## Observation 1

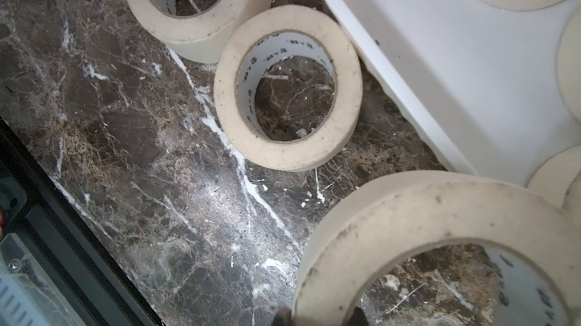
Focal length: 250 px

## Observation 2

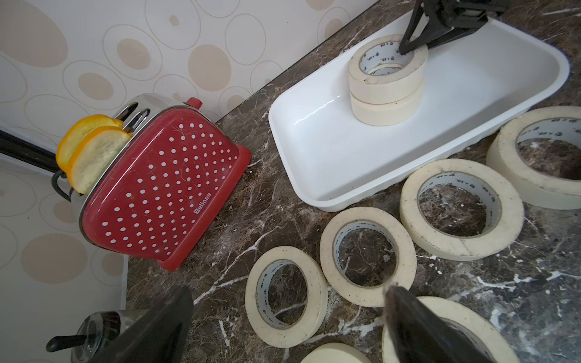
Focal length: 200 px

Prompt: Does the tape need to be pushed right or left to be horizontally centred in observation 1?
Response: right

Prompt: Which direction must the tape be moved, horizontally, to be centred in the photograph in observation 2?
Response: left

